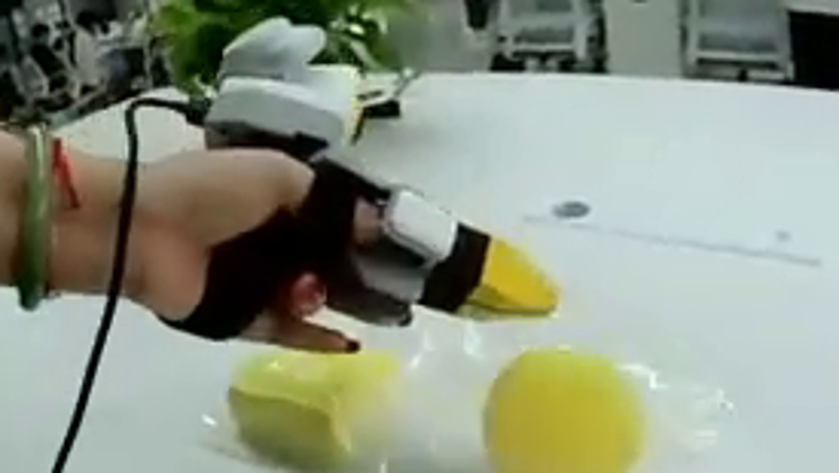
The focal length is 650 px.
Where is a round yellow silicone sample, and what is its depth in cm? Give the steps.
Pixel: (562, 410)
Endpoints: (487, 424), (643, 437)
Size in the image = √((643 − 487)² + (437 − 424)²) = 157 px
Real size ≈ 7.6 cm
Distance = focal length × real size ÷ size in the image = 650 × 7.6 ÷ 157 = 31.5 cm
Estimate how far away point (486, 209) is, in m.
0.672
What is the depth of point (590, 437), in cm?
28.7
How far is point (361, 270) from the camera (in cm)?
28.3
